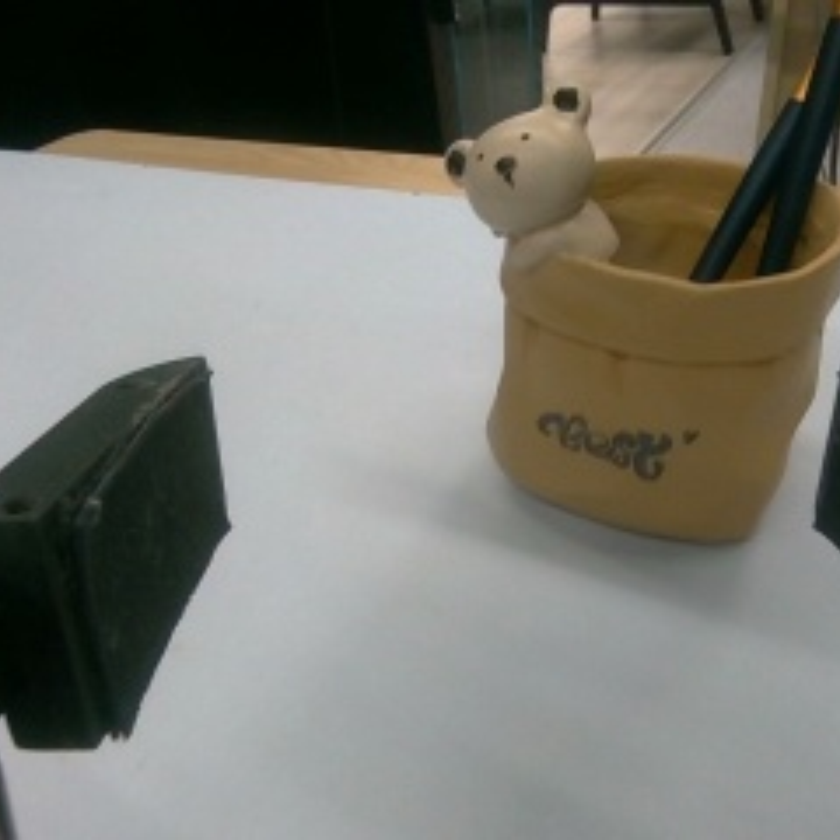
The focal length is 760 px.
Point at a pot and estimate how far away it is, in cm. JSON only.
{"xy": [663, 376], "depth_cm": 16.2}
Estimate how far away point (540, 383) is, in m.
0.182
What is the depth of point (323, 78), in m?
1.342
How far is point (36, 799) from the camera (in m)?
0.160
